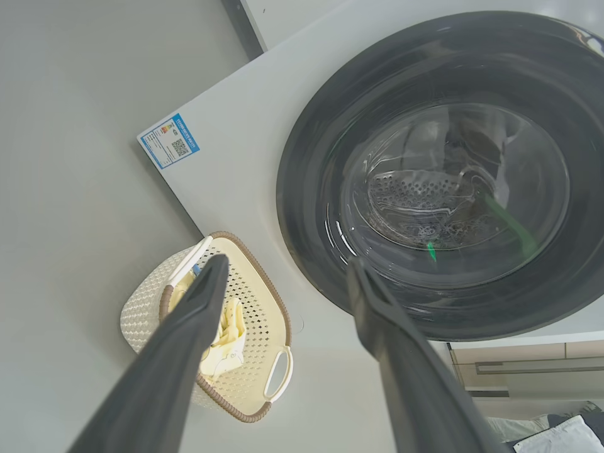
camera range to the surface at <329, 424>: 1021 mm
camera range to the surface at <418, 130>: 425 mm
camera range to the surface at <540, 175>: 410 mm
